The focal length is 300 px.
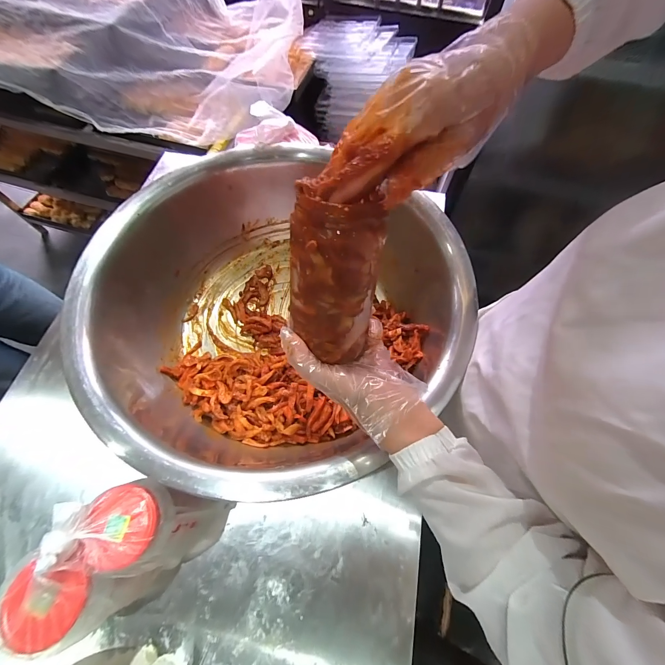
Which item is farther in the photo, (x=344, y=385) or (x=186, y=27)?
(x=186, y=27)

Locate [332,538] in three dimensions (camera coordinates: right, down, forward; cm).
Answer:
(0.0, 33.6, 49.1)

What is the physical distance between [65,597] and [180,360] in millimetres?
359

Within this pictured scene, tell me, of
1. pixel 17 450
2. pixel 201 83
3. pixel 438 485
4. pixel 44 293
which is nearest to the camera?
pixel 438 485

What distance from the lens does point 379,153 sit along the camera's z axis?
202 mm

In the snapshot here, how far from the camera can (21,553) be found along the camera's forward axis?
465 mm

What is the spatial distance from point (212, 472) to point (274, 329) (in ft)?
1.03

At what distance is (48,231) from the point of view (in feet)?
5.54

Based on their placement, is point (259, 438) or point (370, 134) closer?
point (370, 134)

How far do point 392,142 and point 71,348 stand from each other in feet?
1.60

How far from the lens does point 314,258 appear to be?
24.7cm

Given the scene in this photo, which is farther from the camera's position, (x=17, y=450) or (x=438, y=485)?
(x=17, y=450)

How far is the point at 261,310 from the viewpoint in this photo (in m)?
0.66

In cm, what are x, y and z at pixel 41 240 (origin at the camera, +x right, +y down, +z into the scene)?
(-174.5, -55.3, 180.1)

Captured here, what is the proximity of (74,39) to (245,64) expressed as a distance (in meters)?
0.47

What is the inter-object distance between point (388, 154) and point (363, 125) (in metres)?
0.03

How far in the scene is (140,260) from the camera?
0.56 meters

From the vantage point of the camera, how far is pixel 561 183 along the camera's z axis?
820mm

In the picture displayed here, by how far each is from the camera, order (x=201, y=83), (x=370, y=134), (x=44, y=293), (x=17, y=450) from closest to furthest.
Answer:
1. (x=370, y=134)
2. (x=17, y=450)
3. (x=44, y=293)
4. (x=201, y=83)

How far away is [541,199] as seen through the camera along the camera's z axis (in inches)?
34.58

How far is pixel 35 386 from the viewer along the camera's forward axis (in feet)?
1.89

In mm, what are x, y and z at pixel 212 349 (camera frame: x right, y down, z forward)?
(-245, 34, 613)

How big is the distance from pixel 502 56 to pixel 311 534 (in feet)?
2.02
